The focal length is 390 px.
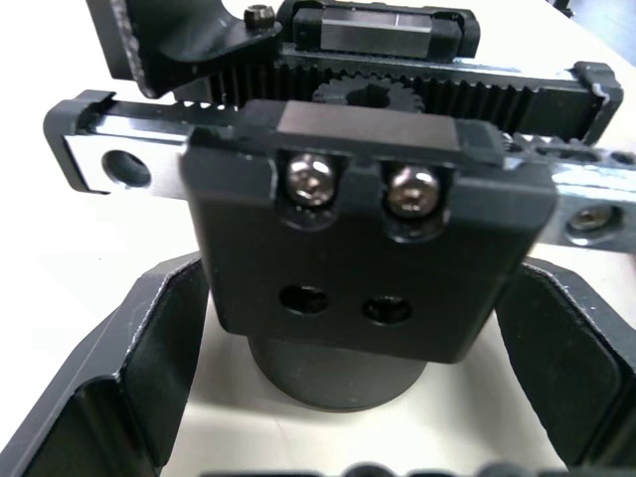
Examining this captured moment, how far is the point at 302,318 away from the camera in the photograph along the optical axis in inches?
2.16

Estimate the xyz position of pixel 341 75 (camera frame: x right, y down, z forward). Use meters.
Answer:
(0.004, -0.026, 0.065)

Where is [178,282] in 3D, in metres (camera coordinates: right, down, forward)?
(-0.025, 0.009, 0.072)

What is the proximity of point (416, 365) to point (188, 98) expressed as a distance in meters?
0.064

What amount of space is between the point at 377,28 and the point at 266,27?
1.8 cm

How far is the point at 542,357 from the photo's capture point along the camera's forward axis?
7.2cm

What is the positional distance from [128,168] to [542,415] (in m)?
0.082

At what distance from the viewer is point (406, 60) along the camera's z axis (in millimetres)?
66

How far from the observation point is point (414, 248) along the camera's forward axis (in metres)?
0.047

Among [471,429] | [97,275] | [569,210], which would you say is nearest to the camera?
[569,210]

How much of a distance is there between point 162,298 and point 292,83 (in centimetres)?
4.2

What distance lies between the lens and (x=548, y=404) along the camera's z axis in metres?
0.069

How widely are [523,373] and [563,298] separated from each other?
0.75 inches

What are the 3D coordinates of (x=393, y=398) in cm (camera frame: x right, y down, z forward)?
(1.6, 3.5, 8.5)

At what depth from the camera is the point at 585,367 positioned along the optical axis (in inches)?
2.42

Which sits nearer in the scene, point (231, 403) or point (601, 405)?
point (601, 405)

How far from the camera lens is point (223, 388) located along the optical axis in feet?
0.286

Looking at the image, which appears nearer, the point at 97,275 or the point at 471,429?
the point at 471,429

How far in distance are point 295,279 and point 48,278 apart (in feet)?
0.288

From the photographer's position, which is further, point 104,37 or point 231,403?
point 231,403

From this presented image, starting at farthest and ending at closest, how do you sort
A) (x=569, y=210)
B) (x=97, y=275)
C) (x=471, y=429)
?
(x=97, y=275)
(x=471, y=429)
(x=569, y=210)

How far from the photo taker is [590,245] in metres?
0.054

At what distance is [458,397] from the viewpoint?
0.284ft
